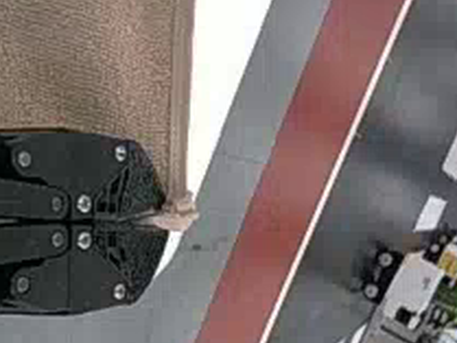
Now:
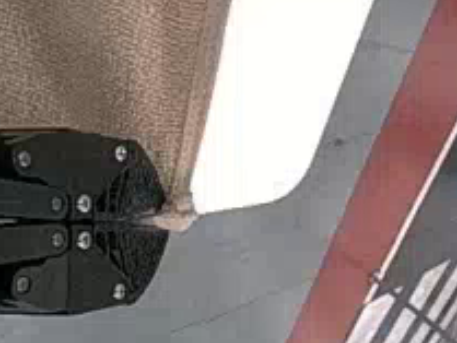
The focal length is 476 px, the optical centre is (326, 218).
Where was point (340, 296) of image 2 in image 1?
out of view
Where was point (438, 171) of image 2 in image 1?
[295, 273]
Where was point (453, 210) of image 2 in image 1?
[313, 311]
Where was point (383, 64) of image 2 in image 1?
[238, 173]
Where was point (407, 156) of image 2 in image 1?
[265, 259]
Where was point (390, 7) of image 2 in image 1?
[242, 123]
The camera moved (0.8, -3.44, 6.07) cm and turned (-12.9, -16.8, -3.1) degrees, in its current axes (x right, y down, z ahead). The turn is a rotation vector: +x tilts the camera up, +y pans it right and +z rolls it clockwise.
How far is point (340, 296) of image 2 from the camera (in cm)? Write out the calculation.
Match in image 1: out of view, so can't triangulate
Depth by eye ~ 304.4 cm
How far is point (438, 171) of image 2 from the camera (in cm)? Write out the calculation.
Match in image 1: (295, 273)
Lens distortion: small
With the camera's turn undone = (295, 273) rotated by (12.9, 16.8, 3.1) degrees = (437, 167)
Parallax in y = 167 - 171 = -4 px, too small to triangulate
Depth by eye ~ 308.4 cm
